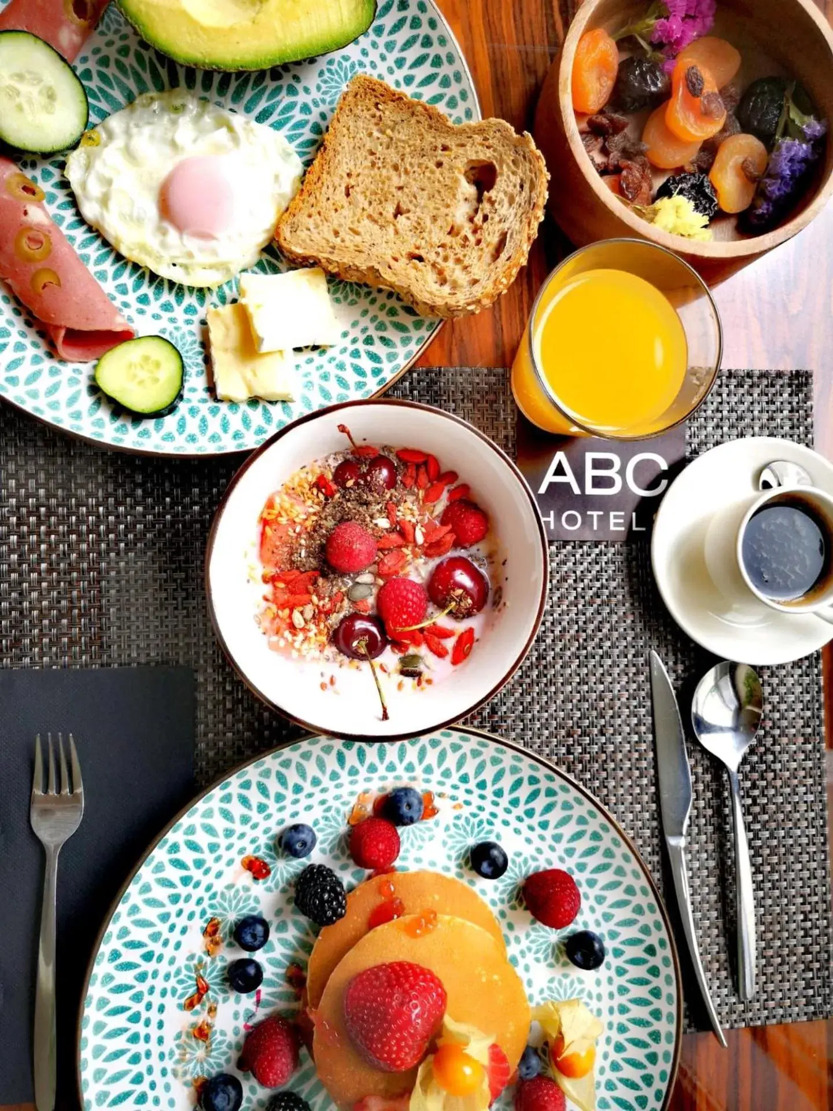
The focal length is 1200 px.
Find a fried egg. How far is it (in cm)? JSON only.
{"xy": [183, 184], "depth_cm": 56.3}
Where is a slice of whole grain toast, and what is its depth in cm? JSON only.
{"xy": [417, 201], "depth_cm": 59.1}
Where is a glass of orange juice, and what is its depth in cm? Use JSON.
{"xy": [616, 344], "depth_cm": 58.9}
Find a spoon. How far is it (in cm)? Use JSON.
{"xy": [728, 742], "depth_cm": 61.1}
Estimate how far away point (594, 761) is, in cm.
60.9
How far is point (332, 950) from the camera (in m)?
0.568
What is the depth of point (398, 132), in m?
0.583
